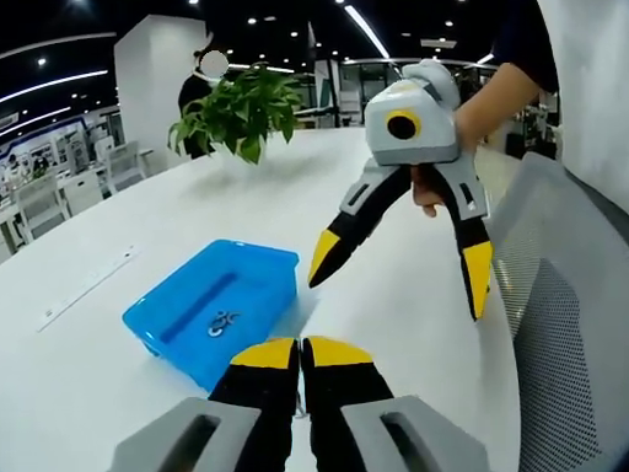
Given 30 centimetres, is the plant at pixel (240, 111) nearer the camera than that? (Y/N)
N

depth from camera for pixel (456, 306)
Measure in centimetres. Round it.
25

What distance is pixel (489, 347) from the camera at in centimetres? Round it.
19

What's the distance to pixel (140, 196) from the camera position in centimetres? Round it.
74

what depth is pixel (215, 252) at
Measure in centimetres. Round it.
31

